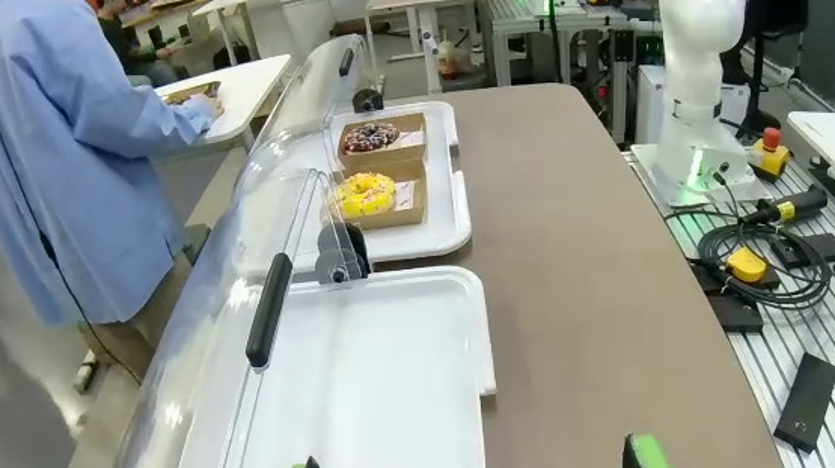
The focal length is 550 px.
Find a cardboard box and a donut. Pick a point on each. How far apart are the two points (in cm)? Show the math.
Cardboard box: pixel (410, 148), depth ≈ 81.5 cm
Donut: pixel (370, 137), depth ≈ 85.1 cm
Difference in the image plane ≈ 7.3 cm
Depth difference = 85.1 − 81.5 = 3.6 cm
Total distance = √(difference in the image plane² + depth difference²) = √(7.3² + 3.6²) = 8.1 cm
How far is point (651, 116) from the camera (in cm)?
203.5
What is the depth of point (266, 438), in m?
0.493
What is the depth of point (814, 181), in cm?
90.3
